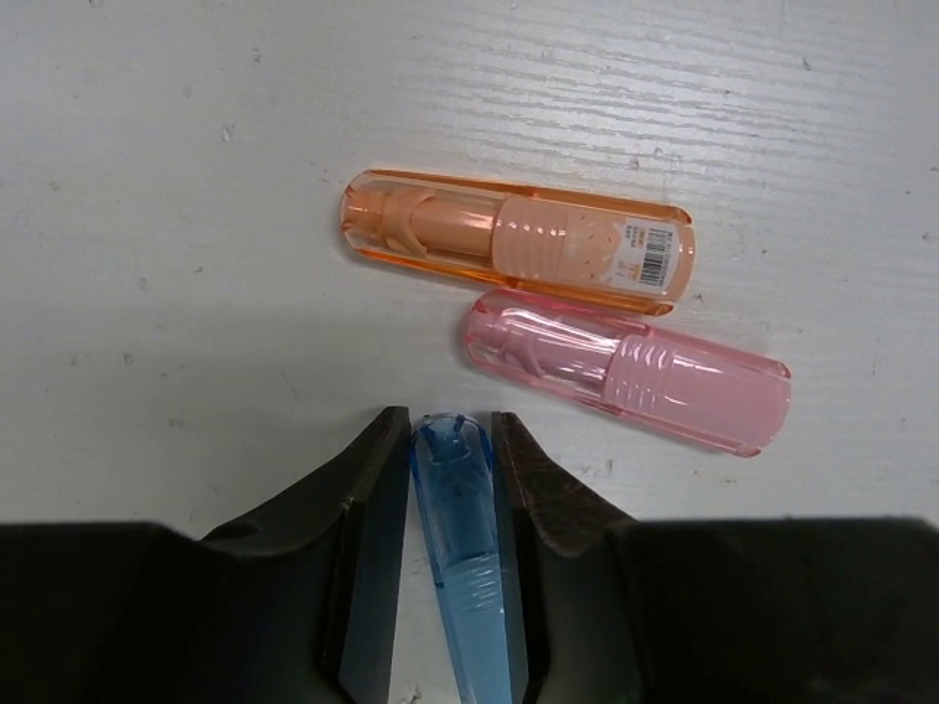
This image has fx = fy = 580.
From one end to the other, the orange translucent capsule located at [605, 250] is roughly 84 mm.
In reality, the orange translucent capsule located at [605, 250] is 23 mm wide.
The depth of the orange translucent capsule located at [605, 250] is 135 mm.
